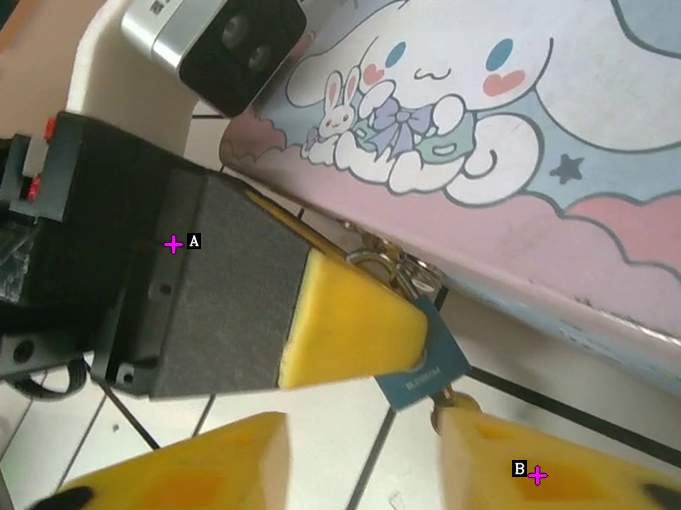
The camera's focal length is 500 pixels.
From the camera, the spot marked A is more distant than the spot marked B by 5.6 cm.
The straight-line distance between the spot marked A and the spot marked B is 9.6 cm.
